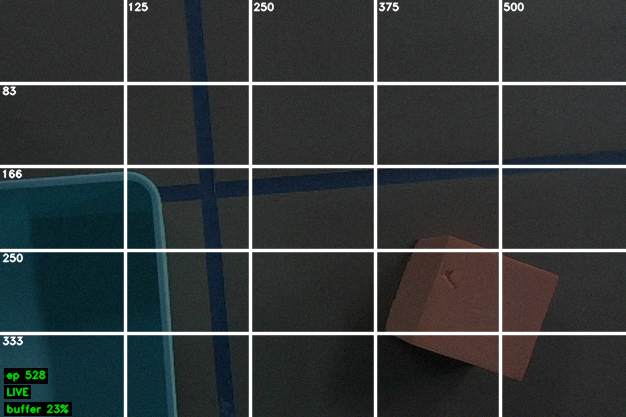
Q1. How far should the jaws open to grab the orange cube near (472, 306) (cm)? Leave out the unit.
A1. 8.0

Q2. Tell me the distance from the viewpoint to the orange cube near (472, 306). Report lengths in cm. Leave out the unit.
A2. 31.7

